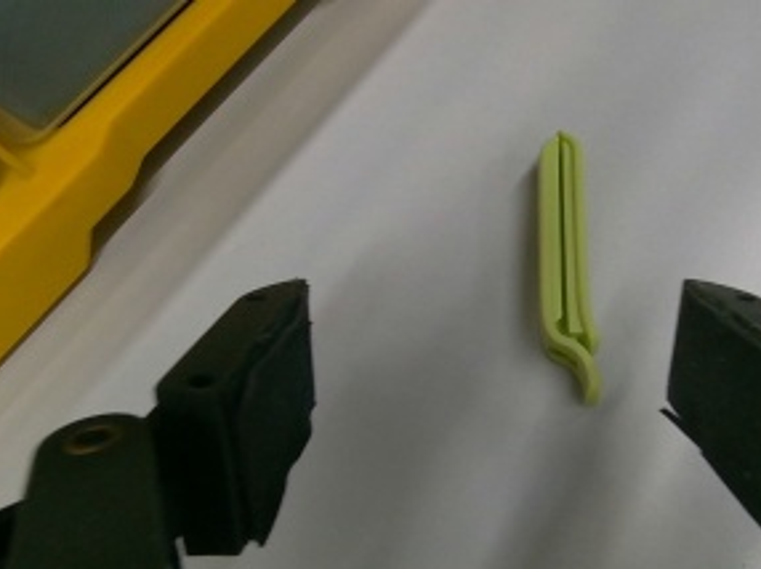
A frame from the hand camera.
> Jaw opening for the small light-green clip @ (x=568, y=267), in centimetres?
Looks like 1.1 centimetres.
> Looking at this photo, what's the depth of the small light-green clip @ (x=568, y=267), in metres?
The depth is 0.130 metres.
